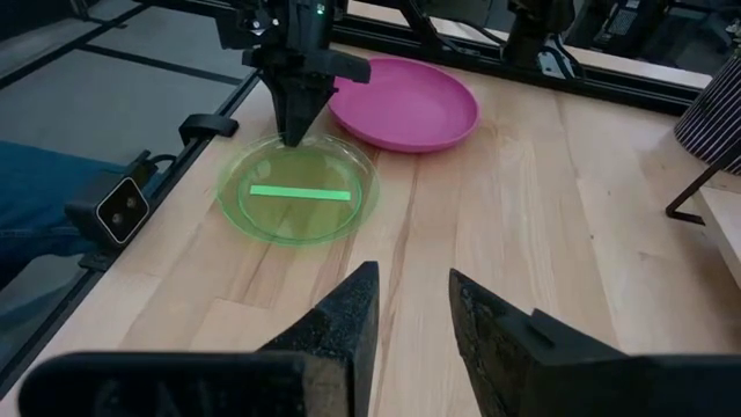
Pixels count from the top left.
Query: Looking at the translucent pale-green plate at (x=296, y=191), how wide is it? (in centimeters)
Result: That'd be about 15.8 centimeters.
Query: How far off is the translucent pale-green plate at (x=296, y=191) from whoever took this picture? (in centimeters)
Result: It's 37.4 centimeters away.
